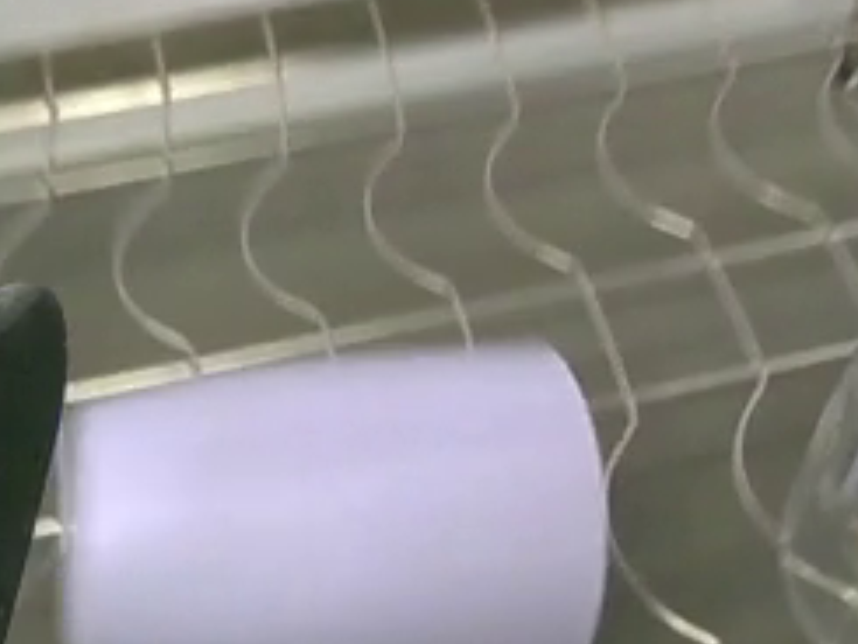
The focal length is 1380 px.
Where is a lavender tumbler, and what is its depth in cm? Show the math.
Location: (383, 519)
Endpoints: (68, 530), (604, 516)
Span in pixels = √((604 - 68)² + (530 - 516)²) = 536 px
Actual span ≈ 10.7 cm
Depth = focal length × actual span / span in pixels = 1380 × 10.7 / 536 = 27.5 cm
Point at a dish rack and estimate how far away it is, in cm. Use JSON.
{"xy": [663, 155], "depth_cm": 50.8}
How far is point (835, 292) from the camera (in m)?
0.461
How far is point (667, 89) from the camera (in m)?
0.535
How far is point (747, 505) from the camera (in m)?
0.404
